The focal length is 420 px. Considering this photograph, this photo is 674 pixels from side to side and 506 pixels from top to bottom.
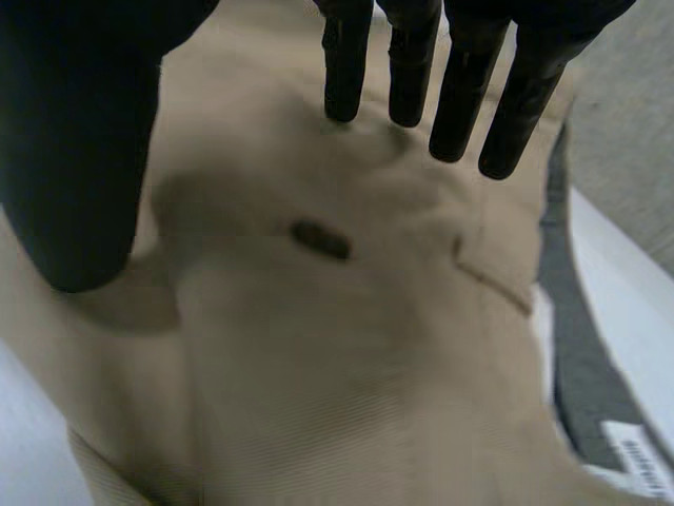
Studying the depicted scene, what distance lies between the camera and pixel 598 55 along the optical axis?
0.611 meters

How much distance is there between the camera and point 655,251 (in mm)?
537

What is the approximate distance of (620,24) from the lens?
1.933ft

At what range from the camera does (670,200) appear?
0.529 m

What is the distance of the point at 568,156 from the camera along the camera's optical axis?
0.629 metres

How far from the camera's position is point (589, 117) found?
0.616 meters

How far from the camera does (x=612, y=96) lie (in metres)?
0.593

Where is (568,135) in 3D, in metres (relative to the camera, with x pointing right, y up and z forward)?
(0.362, 0.176, 0.635)

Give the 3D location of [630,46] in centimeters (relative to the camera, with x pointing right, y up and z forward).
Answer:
(41.7, 28.5, 57.8)

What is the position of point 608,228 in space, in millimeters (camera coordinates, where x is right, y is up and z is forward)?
(368, 29, 550)

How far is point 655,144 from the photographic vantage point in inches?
21.48

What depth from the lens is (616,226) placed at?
57.6 centimetres
